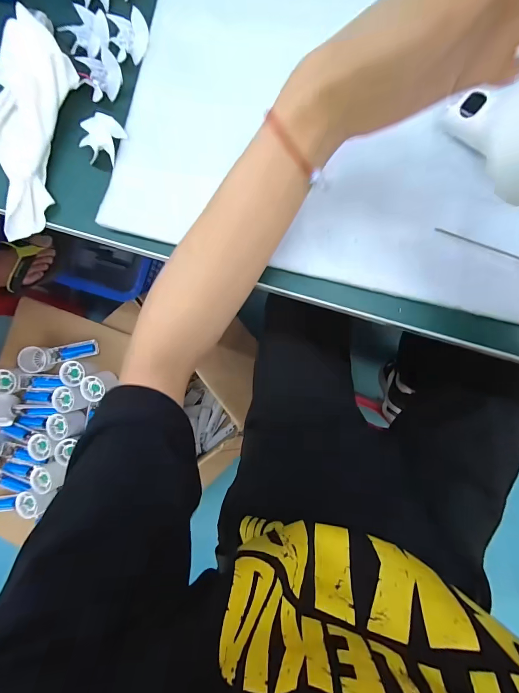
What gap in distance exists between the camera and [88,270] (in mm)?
1007

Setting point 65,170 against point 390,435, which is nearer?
point 65,170

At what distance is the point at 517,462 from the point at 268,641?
389 mm

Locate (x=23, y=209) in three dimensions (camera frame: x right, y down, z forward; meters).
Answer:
(-0.213, -0.124, 0.290)

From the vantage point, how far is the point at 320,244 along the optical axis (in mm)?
257

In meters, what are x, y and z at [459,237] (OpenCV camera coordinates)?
(0.150, -0.082, 0.240)

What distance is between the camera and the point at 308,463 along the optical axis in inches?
18.59

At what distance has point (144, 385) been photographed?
0.229 m

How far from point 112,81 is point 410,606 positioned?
48.2 cm

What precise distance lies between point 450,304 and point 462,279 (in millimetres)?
19

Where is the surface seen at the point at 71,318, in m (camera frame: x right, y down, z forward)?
(-0.511, -0.076, 0.871)

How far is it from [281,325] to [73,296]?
801 millimetres

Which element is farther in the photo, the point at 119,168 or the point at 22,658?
the point at 119,168

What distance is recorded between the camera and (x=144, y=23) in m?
0.275

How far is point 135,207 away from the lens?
29.7cm

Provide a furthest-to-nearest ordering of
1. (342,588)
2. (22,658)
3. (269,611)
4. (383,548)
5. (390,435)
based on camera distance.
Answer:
(390,435)
(383,548)
(342,588)
(269,611)
(22,658)

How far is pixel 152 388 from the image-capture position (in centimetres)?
23.0

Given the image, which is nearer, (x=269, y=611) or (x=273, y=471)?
(x=269, y=611)

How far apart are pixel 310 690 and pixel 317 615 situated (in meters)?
0.065

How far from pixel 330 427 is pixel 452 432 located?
157mm

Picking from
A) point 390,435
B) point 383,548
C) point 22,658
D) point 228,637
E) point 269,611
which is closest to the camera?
point 22,658

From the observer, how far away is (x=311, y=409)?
0.486 meters

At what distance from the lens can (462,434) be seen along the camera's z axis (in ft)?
1.314
